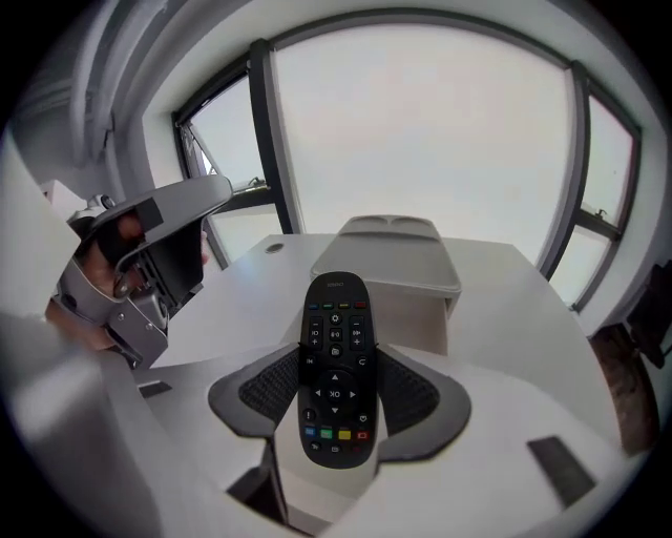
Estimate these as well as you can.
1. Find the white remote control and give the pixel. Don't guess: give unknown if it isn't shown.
unknown
